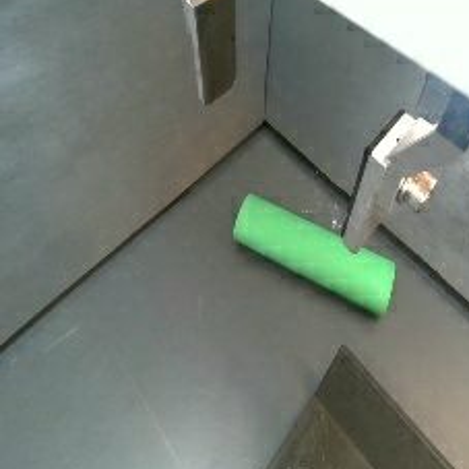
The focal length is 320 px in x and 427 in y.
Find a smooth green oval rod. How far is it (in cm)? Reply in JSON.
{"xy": [364, 277], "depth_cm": 28.6}
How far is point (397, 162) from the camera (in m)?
0.10
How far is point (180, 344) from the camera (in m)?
0.29
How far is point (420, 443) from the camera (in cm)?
21.8
